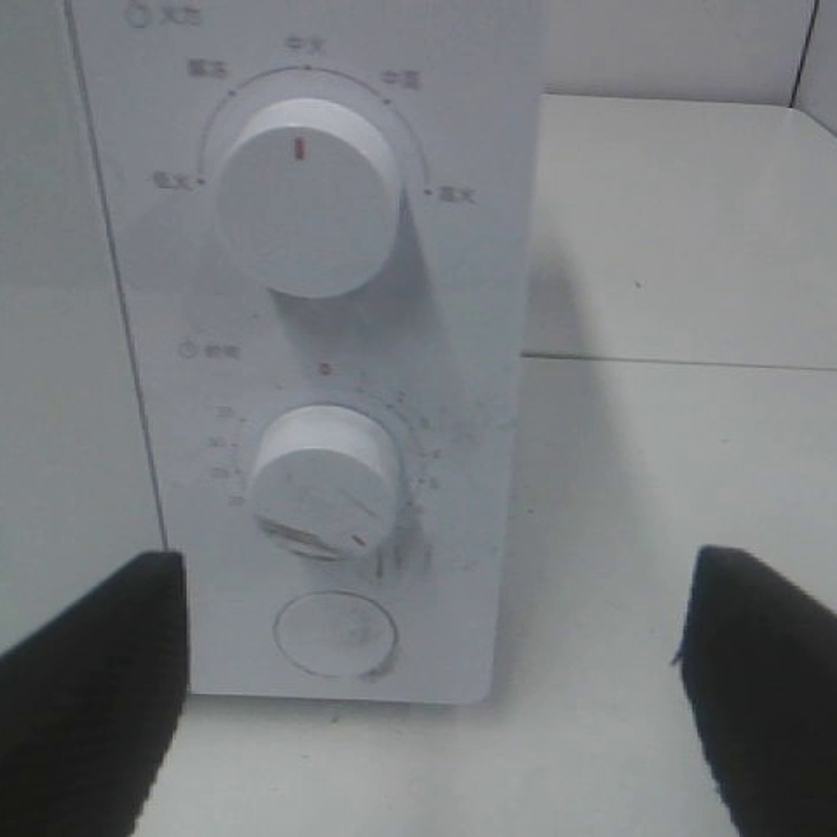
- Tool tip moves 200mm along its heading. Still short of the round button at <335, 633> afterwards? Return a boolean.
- false
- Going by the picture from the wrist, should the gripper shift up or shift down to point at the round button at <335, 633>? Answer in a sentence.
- In image space, the end effector points at the round button at <335, 633> after moving down.
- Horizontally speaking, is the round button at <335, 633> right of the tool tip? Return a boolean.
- false
